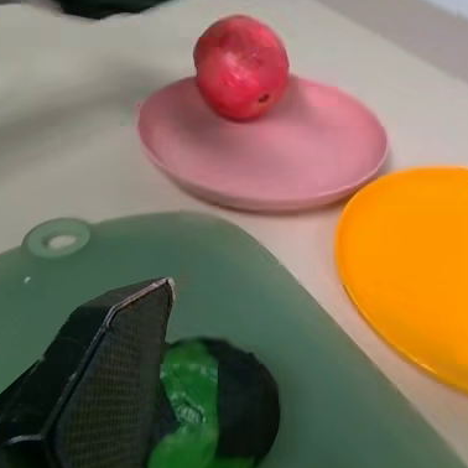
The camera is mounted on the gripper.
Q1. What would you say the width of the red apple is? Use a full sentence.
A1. The real-world width of the red apple is close to 3.0 inches.

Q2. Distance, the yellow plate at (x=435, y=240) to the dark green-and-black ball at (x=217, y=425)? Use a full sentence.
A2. As the crow flies, the yellow plate at (x=435, y=240) to the dark green-and-black ball at (x=217, y=425) is 8.9 inches.

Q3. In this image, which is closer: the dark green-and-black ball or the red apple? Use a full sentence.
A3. Of the two, the dark green-and-black ball and the red apple, the one nearest the camera is the dark green-and-black ball.

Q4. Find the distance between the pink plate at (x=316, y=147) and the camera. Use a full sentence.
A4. Measured from the camera, the pink plate at (x=316, y=147) is 16.5 inches away.

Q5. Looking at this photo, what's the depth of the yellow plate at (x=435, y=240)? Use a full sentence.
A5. Measured from the camera, the yellow plate at (x=435, y=240) is 13.6 inches away.

